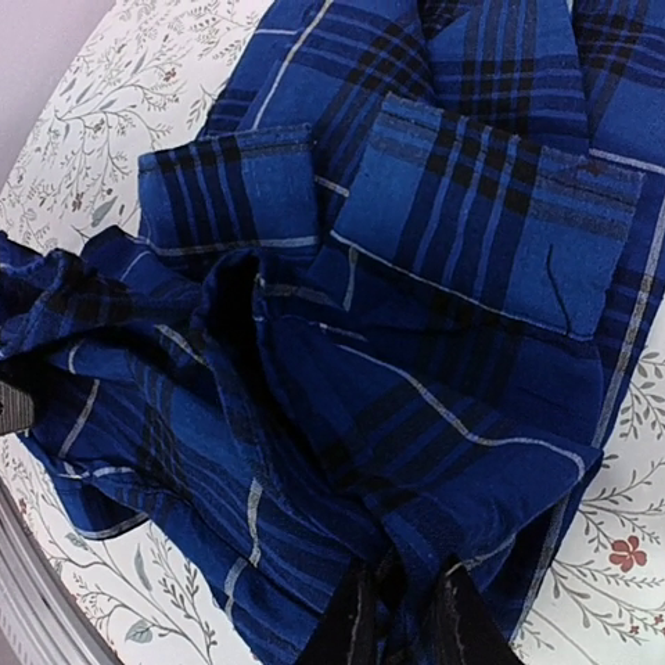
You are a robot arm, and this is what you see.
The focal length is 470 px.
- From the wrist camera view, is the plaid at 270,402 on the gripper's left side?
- yes
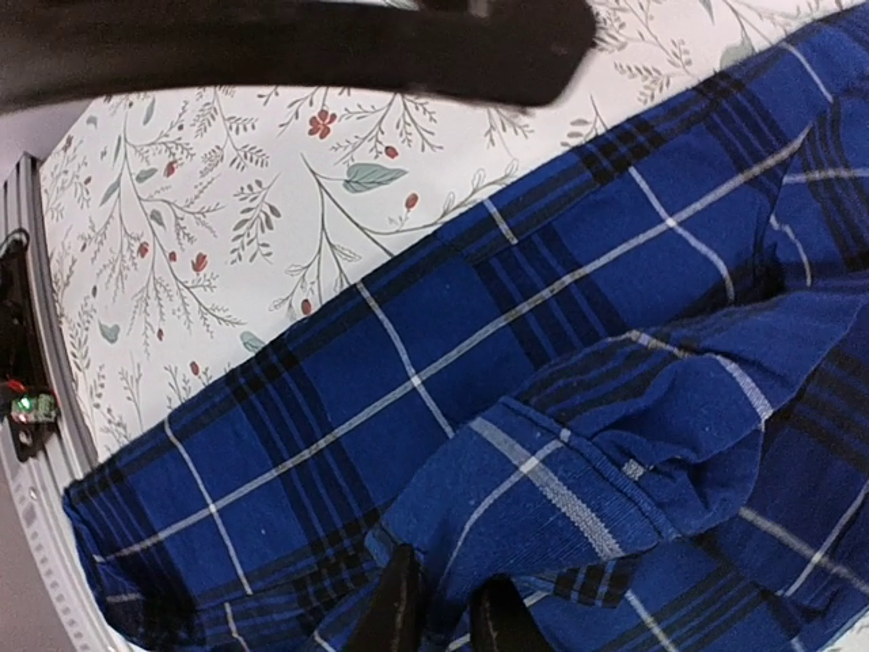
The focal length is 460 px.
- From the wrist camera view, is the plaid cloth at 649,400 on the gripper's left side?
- no
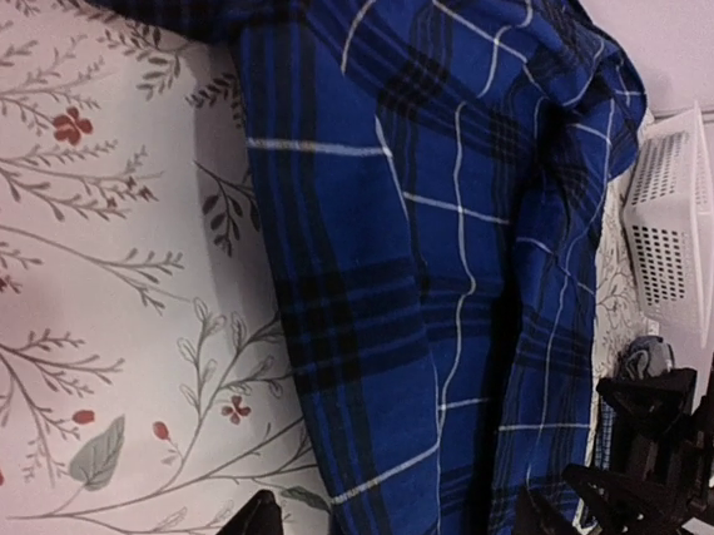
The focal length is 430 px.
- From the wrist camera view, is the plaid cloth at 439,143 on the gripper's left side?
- no
